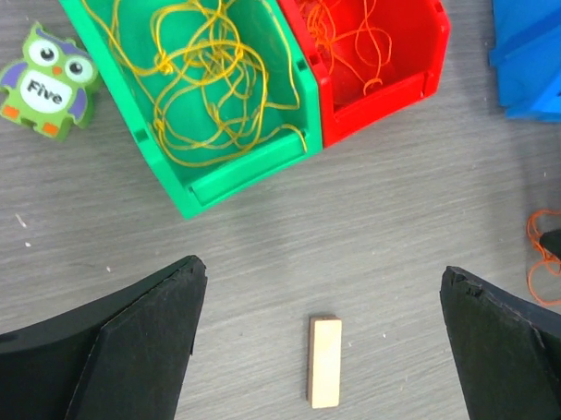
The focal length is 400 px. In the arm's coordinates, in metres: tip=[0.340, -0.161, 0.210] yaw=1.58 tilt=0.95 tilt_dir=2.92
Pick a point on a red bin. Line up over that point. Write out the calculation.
Red bin: at (371, 42)
Going straight down, the gripper lands at: (252, 254)
Error right in the picture ≈ 0.104 m
Error up in the picture ≈ 0.192 m
Picture right, in the arm's axes = (cos(yaw), sin(yaw)) = (cos(1.58), sin(1.58)) = (-0.009, 1.000)
Picture up, in the arm's axes = (-sin(yaw), cos(yaw)) = (-1.000, -0.009)
Move = error right × picture right + error up × picture up = 0.104 × (-0.009, 1.000) + 0.192 × (-1.000, -0.009) = (-0.193, 0.102) m
Goal = tip + move = (0.340, -0.161) + (-0.193, 0.102) = (0.147, -0.059) m
Distance to move = √((-0.193)² + 0.102²) = 0.218 m
Lined up to begin with (within 0.02 m)? 0.218 ≥ 0.02, so no
